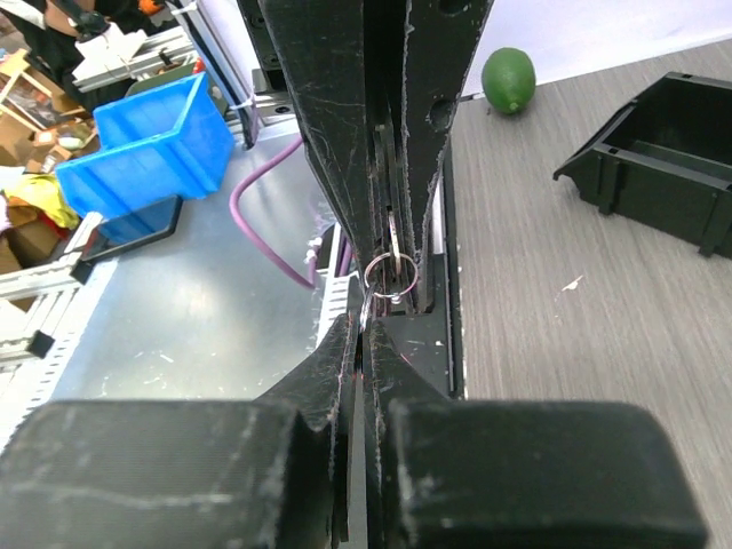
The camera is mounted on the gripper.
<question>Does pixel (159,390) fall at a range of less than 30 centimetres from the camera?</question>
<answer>No.</answer>
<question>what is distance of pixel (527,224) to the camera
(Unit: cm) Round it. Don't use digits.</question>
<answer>Forty-five centimetres.</answer>
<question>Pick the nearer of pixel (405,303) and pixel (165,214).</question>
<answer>Pixel (405,303).</answer>
